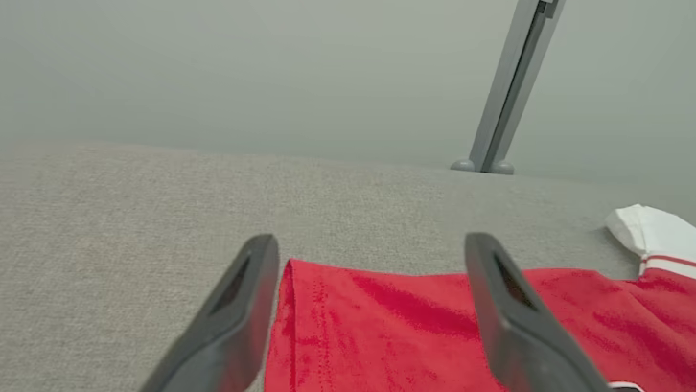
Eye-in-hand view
Operator: Range to the garment @ (392, 385)? No need to be exact.
Robot: 214 mm
Operator: Please compute the straight-line distance between the spot at (34, 110) and the garment @ (392, 385). No need to be exact.
Robot: 672 mm
Operator: What's the camera's distance to the spot at (268, 14)? No need to be exact.
Robot: 619 mm
Operator: How far is it from the spot at (299, 121) over to the spot at (339, 209)? No need to be exact.
Robot: 378 mm
Operator: Is the spot at (34, 110) less than 1000 mm out from the lens? Reply YES or NO.
Robot: YES
